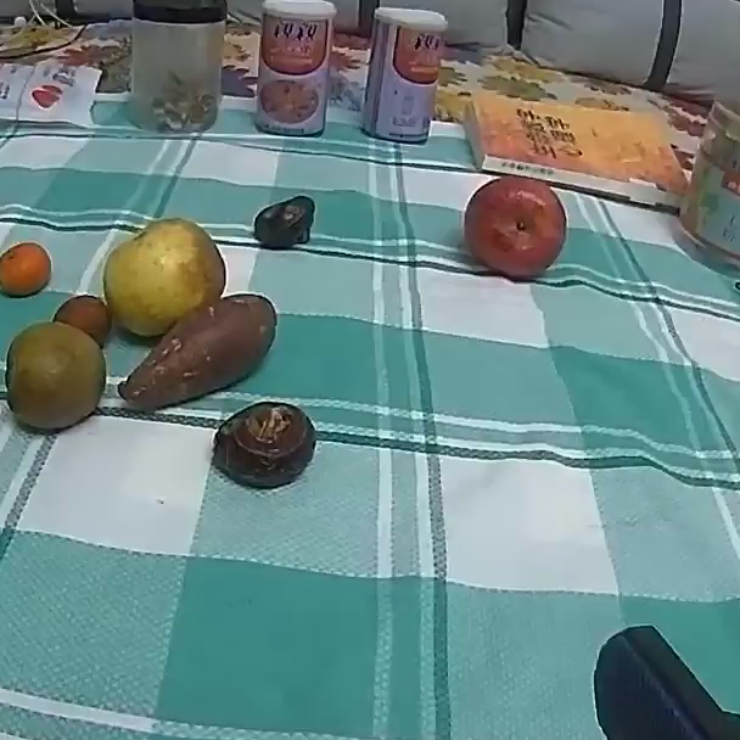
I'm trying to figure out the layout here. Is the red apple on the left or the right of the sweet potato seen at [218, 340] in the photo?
right
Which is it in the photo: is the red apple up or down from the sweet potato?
up
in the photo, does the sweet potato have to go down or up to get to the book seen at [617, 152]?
up
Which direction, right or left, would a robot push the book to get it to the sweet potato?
left
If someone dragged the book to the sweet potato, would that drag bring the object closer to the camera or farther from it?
closer
